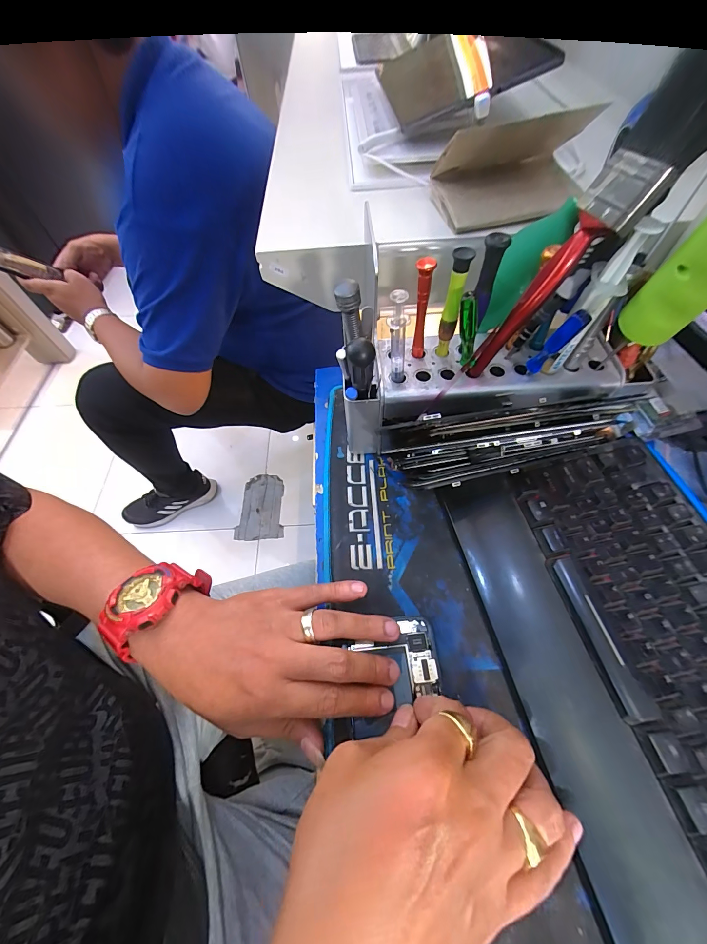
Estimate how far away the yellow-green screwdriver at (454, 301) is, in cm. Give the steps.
Opposite edges: (465, 247), (437, 355)
True span across the line of sight: about 8.6 cm
Span in the image = sqrt((465 - 437)^2 + (355 - 247)^2) = 112 px
Focal length: about 340 px
Depth = focal length * true span / span in the image = 340 * 8.6 / 112 = 26.1 cm
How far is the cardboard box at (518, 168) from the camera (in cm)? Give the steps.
Opposite edges: (449, 226), (607, 105)
True span across the line of sight: about 19.3 cm
Span in the image = sqrt((607 - 449)^2 + (226 - 105)^2) = 199 px
Depth = focal length * true span / span in the image = 340 * 19.3 / 199 = 33.0 cm
